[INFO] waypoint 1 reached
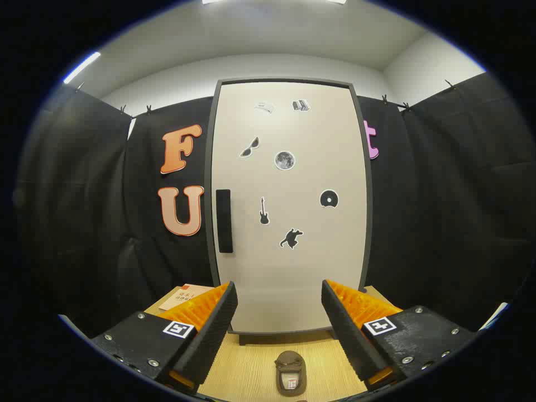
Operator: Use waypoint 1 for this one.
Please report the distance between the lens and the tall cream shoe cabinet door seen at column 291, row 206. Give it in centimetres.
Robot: 39.0
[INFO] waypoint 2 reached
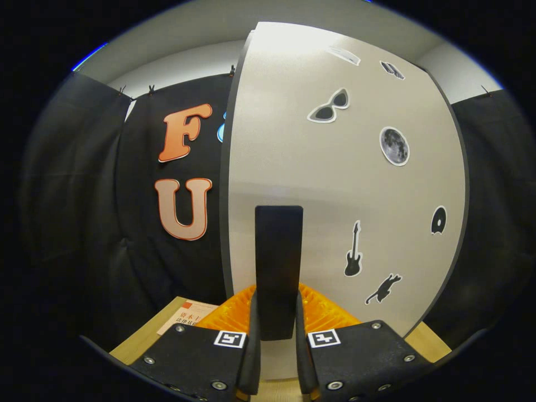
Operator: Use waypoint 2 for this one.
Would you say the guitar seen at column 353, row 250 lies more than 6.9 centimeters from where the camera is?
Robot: yep
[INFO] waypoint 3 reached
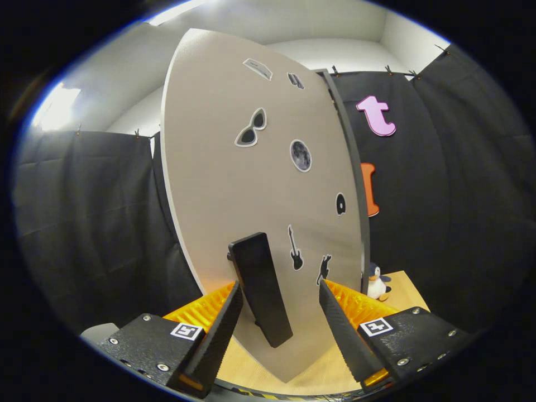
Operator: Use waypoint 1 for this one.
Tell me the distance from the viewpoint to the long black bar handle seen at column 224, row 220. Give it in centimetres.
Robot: 37.4
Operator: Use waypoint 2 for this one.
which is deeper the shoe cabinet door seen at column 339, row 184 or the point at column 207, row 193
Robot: point at column 207, row 193
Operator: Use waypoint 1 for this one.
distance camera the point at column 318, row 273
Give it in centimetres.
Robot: 38.7
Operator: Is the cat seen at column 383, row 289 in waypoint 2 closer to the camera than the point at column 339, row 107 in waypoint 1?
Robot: yep
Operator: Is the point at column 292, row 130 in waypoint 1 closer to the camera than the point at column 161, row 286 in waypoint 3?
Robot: yep
